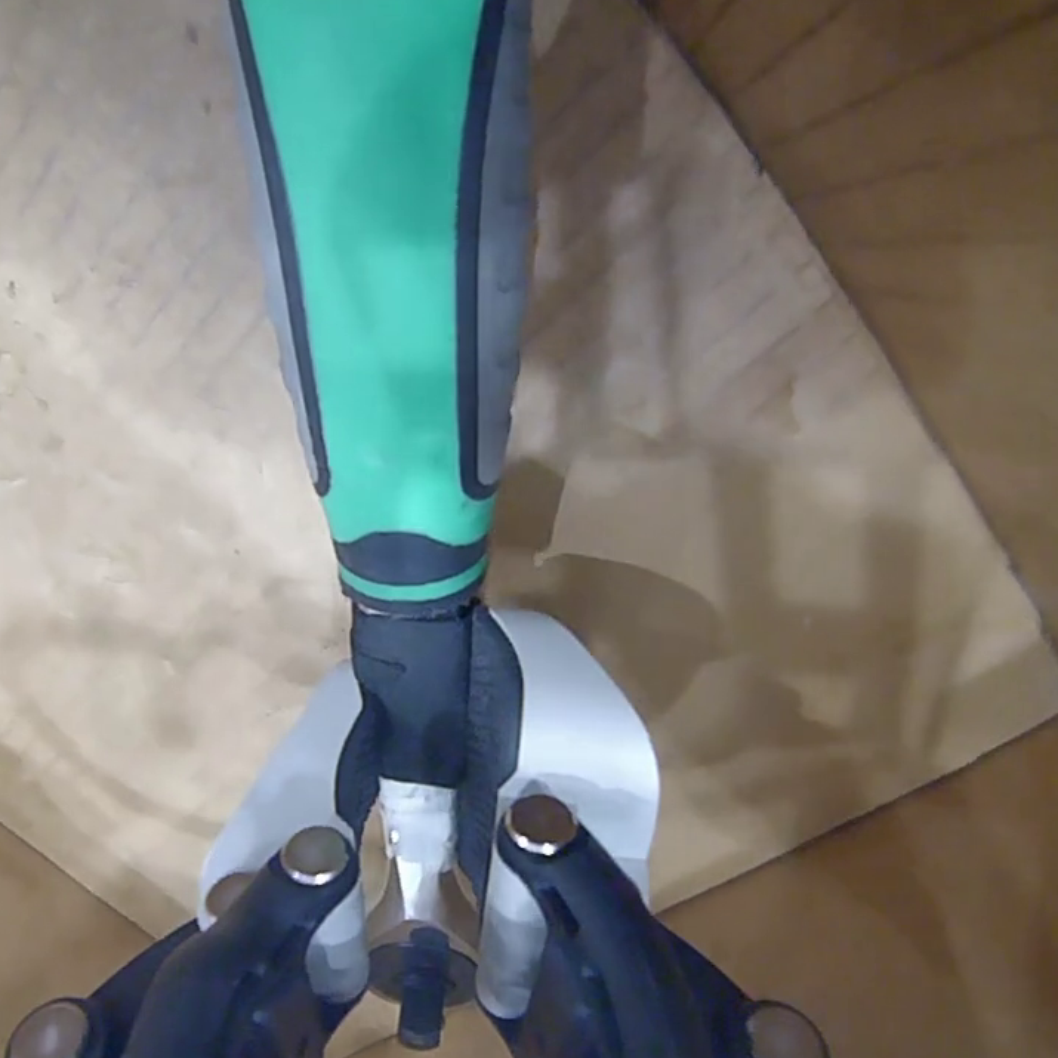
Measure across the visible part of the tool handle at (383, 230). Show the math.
Real size ≈ 2.7 cm
Edges: (258, 234), (530, 226)
Size in the image = √((530 − 258)² + (234 − 226)²) = 272 px
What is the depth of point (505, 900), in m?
0.08
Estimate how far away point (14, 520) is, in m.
0.15
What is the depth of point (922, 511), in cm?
11.9
